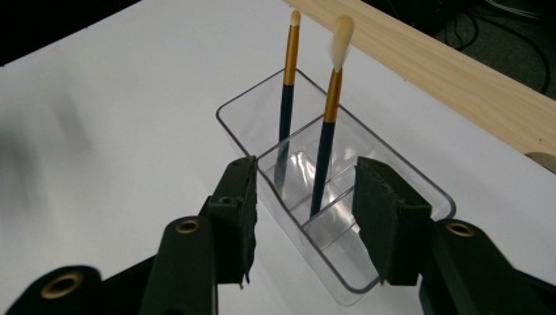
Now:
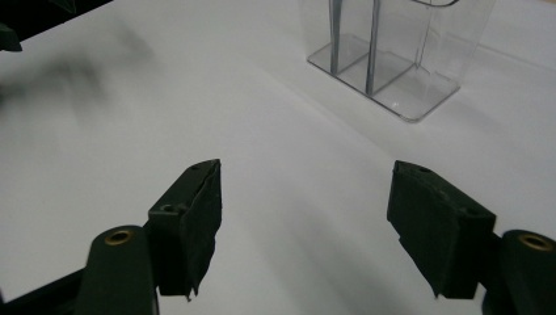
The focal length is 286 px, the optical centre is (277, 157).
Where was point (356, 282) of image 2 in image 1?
out of view
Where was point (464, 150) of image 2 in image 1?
out of view
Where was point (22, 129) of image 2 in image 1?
out of view
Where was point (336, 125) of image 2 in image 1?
[268, 296]
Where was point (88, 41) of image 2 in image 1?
[28, 100]
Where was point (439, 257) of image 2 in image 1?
on the gripper
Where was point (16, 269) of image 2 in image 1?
out of view
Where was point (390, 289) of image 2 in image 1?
out of view
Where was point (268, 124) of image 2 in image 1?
hidden
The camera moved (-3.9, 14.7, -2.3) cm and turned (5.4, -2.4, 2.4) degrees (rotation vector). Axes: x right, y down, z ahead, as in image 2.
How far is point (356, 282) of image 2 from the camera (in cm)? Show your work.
Same point in image 1: out of view, so can't triangulate
Estimated depth ≈ 15.3 cm
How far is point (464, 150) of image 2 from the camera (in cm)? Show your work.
Same point in image 1: out of view, so can't triangulate
Estimated depth ≈ 18.6 cm
